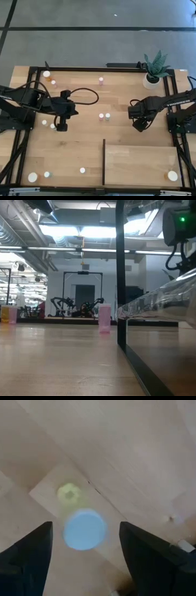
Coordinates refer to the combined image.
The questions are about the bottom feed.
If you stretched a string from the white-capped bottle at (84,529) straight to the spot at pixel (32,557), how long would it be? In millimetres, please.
approx. 45 millimeters
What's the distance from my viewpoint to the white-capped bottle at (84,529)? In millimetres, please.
approx. 104 millimeters
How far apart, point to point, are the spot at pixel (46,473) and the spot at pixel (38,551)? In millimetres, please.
approx. 88 millimeters
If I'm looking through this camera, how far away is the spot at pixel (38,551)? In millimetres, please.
approx. 70 millimeters
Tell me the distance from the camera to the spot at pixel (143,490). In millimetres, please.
approx. 177 millimeters
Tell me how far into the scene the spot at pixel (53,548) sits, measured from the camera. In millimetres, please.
approx. 179 millimeters
